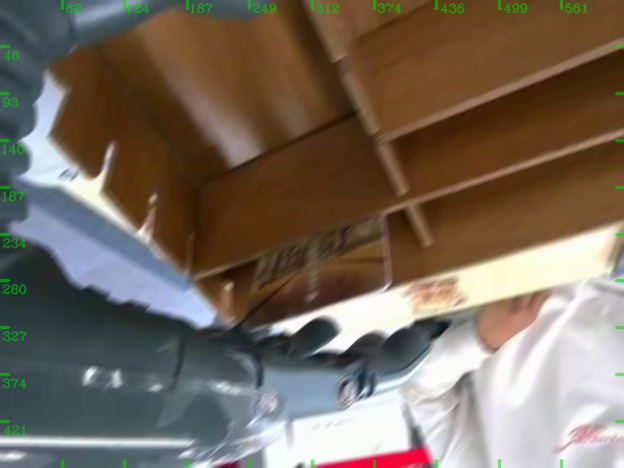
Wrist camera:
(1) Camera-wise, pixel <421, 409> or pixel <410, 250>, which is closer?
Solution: Pixel <410, 250>.
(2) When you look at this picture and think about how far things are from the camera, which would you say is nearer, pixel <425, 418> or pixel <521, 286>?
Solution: Pixel <521, 286>.
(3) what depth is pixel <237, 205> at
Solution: 20.2 centimetres.
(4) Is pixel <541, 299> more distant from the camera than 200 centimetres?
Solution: Nope.
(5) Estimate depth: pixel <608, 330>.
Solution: 79.3 centimetres.
